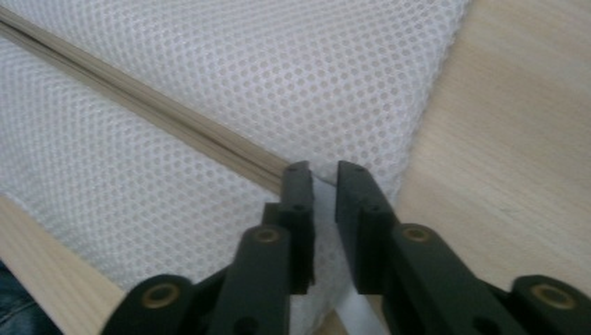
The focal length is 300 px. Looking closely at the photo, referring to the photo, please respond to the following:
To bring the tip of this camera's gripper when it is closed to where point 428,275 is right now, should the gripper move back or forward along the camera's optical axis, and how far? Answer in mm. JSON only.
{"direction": "back", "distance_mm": 60}

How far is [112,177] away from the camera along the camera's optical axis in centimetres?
11.7

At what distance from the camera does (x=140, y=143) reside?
117mm

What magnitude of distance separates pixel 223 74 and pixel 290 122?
0.03 metres

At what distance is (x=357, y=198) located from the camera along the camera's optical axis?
7.4 centimetres

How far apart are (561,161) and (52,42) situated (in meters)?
0.22

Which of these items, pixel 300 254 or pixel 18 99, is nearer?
pixel 300 254

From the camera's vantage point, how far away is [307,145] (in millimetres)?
102

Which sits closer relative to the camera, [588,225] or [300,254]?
[300,254]

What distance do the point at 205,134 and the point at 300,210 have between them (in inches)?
2.38

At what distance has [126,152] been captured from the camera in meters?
0.12

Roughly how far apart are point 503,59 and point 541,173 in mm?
44

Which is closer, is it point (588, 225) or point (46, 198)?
point (588, 225)

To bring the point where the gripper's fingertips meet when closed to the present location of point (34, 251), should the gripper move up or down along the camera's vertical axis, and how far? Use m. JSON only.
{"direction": "down", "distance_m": 0.032}

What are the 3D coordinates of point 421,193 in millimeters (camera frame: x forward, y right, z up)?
(111, 46, -10)

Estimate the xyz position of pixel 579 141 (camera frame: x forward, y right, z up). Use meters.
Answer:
(0.104, 0.098, 0.009)

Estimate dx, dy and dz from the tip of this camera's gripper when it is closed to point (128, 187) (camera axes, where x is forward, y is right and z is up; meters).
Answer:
(0.002, -0.072, -0.001)

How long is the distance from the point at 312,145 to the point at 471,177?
0.194ft

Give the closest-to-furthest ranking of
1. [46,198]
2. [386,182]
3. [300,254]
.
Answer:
1. [300,254]
2. [386,182]
3. [46,198]

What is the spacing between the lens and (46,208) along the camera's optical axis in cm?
12.3

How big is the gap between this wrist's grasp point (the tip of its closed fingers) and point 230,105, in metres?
0.04

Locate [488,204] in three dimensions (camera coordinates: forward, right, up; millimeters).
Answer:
(106, 68, -13)

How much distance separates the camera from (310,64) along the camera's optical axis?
0.11 meters

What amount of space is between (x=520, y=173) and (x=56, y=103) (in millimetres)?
187

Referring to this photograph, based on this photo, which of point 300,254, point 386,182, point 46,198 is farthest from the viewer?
point 46,198

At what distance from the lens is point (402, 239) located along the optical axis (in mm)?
63

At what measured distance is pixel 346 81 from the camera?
0.10 m
